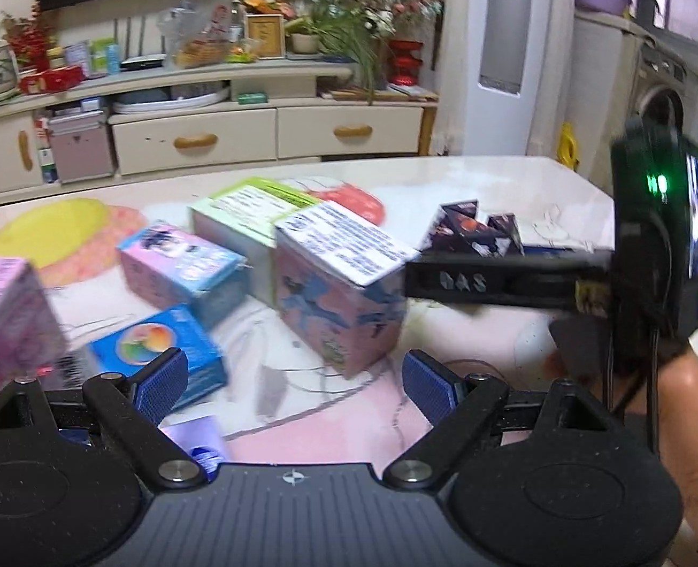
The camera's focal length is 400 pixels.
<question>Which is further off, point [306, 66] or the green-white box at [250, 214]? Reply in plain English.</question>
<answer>Of point [306, 66] and the green-white box at [250, 214], the one sitting further away is point [306, 66].</answer>
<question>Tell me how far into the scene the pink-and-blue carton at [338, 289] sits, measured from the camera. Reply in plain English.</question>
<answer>The distance from the camera to the pink-and-blue carton at [338, 289] is 23.4 cm.</answer>
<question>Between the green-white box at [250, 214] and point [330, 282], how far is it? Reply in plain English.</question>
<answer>The real-world distance between point [330, 282] and the green-white box at [250, 214] is approximately 11.3 cm.</answer>
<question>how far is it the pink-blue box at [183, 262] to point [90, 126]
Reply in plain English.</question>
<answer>The real-world distance between the pink-blue box at [183, 262] and point [90, 126] is approximately 116.9 cm.</answer>
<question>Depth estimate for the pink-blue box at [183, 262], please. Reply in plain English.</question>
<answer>The z-distance from the camera to the pink-blue box at [183, 262] is 27.5 cm.</answer>
